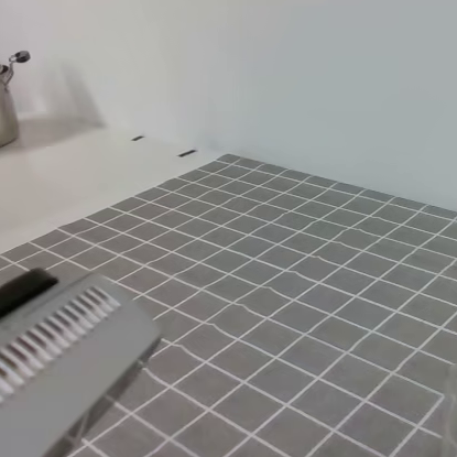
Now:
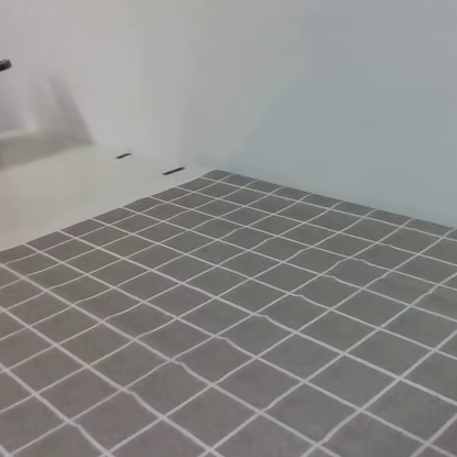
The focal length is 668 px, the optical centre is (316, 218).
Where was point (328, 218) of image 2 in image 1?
[328, 197]
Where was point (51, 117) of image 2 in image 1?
[64, 101]
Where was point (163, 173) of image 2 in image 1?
[178, 155]
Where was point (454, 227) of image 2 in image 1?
[426, 203]
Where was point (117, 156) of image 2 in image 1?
[131, 139]
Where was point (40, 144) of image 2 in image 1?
[56, 126]
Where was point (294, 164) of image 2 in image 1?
[297, 151]
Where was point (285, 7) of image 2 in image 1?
[293, 28]
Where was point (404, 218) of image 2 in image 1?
[388, 196]
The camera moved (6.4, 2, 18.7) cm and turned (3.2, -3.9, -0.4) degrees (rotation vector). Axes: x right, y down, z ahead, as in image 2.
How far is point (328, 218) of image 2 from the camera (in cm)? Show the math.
Match in image 1: (328, 197)
Lens distortion: small
With the camera's turn undone = (328, 197) rotated by (-3.2, 3.9, 0.4) degrees = (374, 235)
Shift in x = 374 - 328 = 46 px
Pixels from centre = 374 - 316 = 58 px
Depth = (focal length × move right - pixels from centre × move ahead) / shift = (668 × 6.4 - 58 × 18.7) / 46 = (4275.2 - 1084.6) / 46 = 3190.6 / 46 = 69.4 cm
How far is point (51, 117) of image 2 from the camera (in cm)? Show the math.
Match in image 1: (64, 101)
Lens distortion: small
With the camera's turn undone = (64, 101) rotated by (-3.2, 3.9, 0.4) degrees = (117, 140)
Shift in x = 117 - 51 = 66 px
Pixels from centre = 117 - 316 = -199 px
Depth = (focal length × move right - pixels from centre × move ahead) / shift = (668 × 6.4 - (-199) × 18.7) / 66 = (4275.2 - (-3721.3)) / 66 = 7996.5 / 66 = 121.2 cm
